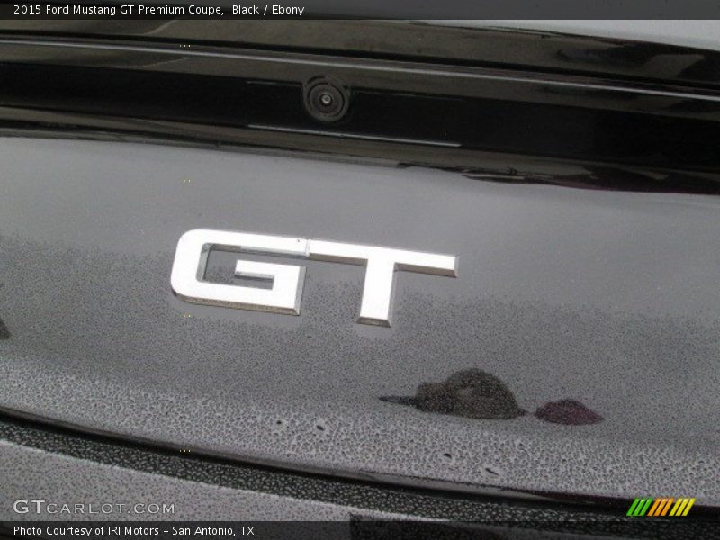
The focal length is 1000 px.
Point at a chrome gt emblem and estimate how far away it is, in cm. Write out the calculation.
Pixel: (294, 274)
Edge pixels: (173, 269), (456, 274)
Apparent size = sqrt((456 - 173)^2 + (274 - 269)^2) = 283 px
Real size: about 13.7 cm
Depth = focal length * real size / apparent size = 1000 * 13.7 / 283 = 48.4 cm
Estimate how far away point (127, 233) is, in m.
0.507
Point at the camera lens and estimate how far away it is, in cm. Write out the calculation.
Pixel: (326, 100)
Edge pixels: (305, 86), (345, 112)
Apparent size = sqrt((345 - 305)^2 + (112 - 86)^2) = 48 px
Real size: about 2.4 cm
Depth = focal length * real size / apparent size = 1000 * 2.4 / 48 = 50.0 cm
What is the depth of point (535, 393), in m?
0.463
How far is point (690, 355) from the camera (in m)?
0.463
